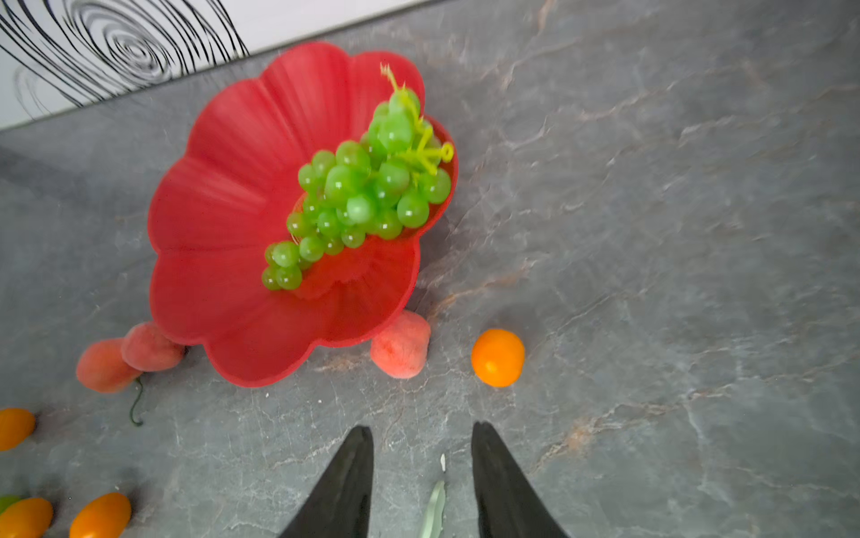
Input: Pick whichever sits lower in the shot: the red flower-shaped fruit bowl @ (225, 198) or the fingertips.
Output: In the shot, the fingertips appear lower than the red flower-shaped fruit bowl @ (225, 198).
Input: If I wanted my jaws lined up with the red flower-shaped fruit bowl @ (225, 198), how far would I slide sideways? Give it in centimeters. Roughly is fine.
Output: Roughly 18 cm to the left.
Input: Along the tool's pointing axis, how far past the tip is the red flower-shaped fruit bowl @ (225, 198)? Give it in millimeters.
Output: It's 216 mm.
